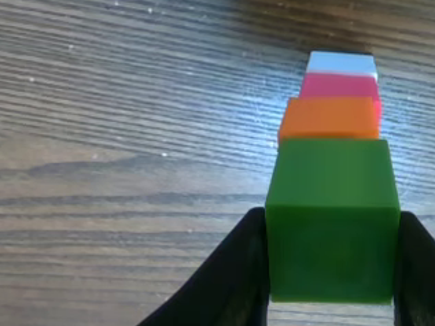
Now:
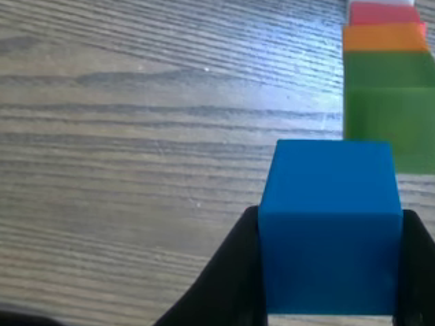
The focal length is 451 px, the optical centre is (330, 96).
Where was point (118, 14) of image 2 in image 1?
[68, 102]
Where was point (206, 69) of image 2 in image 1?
[164, 154]
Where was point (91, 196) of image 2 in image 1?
[50, 295]
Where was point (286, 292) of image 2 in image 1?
on the gripper
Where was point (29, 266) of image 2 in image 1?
out of view
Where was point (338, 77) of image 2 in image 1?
hidden
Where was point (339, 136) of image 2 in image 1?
hidden
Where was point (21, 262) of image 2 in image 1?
out of view
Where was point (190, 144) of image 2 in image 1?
[152, 234]
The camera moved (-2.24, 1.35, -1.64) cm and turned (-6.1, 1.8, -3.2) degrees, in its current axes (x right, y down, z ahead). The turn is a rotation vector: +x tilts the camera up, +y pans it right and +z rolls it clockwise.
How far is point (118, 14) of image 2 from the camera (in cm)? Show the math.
Same point in image 1: (68, 102)
Lens distortion: small
Without the rotation = (68, 102) rotated by (6.1, -1.8, 3.2) degrees = (48, 38)
Parallax in x = 48 - 118 = -70 px
Pixels from centre = 48 - 330 = -282 px
Depth = (focal length × move right - pixels from centre × move ahead) / parallax = (451 × (-2.24) - (-282) × (-1.64)) / (-70) = (-1010.24 - 462.48) / (-70) = -1472.72 / (-70) = 21.0 cm
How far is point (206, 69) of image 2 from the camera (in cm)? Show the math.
Same point in image 1: (164, 154)
Lens distortion: small
Without the rotation = (164, 154) rotated by (6.1, -1.8, 3.2) degrees = (147, 96)
Parallax in x = 147 - 206 = -59 px
Pixels from centre = 147 - 330 = -183 px
Depth = (focal length × move right - pixels from centre × move ahead) / parallax = (451 × (-2.24) - (-183) × (-1.64)) / (-59) = (-1010.24 - 300.12) / (-59) = -1310.36 / (-59) = 22.2 cm
